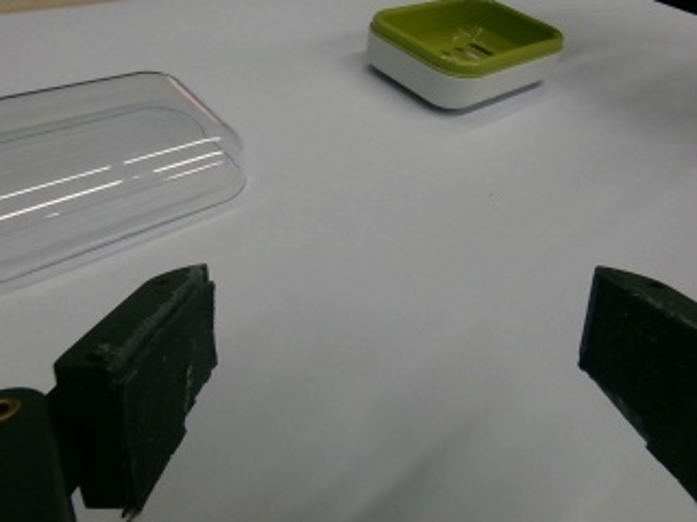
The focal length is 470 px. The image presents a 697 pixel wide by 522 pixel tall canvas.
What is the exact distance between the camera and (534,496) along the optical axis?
156mm

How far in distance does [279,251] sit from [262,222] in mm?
20

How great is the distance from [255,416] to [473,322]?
9.7 cm

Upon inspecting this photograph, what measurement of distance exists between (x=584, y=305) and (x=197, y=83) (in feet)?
0.863

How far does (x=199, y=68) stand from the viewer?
0.321m

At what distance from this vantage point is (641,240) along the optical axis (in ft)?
0.826

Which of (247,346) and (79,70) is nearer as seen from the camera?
(247,346)

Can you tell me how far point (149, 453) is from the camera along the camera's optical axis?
0.238 ft

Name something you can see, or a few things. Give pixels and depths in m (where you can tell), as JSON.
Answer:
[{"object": "clear plastic lid", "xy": [59, 185]}, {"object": "dish", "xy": [465, 44], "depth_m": 0.376}]

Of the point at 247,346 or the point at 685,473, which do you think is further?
the point at 247,346

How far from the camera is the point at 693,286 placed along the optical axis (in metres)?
0.233

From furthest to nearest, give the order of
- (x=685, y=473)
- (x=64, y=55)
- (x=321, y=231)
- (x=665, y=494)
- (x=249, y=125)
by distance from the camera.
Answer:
(x=64, y=55)
(x=249, y=125)
(x=321, y=231)
(x=665, y=494)
(x=685, y=473)

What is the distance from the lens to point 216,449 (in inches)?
6.12

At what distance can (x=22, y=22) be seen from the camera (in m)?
0.334

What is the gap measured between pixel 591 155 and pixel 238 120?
22.6 cm

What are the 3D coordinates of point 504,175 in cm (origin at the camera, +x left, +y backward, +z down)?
(-9.2, -27.8, -5.1)

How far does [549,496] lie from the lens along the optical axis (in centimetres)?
15.6

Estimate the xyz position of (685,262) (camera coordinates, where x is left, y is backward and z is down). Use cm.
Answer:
(-17.8, -24.4, 0.1)
